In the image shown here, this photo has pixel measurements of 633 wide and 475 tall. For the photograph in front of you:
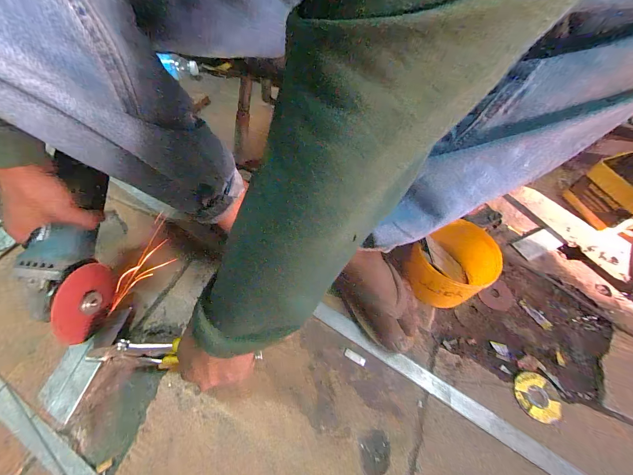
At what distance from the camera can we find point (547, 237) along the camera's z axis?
0.492 meters

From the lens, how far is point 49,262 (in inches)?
12.51

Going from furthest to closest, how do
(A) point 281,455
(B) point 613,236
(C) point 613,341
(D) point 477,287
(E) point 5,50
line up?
(B) point 613,236 > (C) point 613,341 > (D) point 477,287 > (A) point 281,455 > (E) point 5,50

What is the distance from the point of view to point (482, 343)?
1.317 ft

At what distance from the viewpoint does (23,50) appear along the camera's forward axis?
148 mm

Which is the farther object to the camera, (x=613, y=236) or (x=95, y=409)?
(x=613, y=236)

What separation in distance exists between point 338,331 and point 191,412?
209mm

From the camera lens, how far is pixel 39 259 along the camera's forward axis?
0.317 meters

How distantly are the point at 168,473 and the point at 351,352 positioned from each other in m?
0.246

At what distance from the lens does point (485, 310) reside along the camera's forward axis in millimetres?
428

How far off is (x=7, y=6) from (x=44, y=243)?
27.9cm

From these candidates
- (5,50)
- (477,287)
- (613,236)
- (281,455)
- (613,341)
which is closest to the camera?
(5,50)

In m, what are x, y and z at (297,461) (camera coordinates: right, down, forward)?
(-0.022, 0.253, 0.310)

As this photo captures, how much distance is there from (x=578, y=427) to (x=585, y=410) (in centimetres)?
2.7

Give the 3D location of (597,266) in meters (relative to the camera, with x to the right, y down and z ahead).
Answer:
(0.459, 0.048, 0.448)

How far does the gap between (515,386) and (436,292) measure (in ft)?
0.489

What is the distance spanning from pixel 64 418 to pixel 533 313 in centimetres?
62.5

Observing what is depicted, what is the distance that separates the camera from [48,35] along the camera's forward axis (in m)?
0.148

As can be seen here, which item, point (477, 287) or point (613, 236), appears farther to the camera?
point (613, 236)

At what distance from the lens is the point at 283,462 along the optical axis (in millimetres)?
310

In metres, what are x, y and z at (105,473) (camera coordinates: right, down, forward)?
(-0.235, 0.263, 0.306)

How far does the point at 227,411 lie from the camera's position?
0.338m

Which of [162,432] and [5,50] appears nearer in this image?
[5,50]
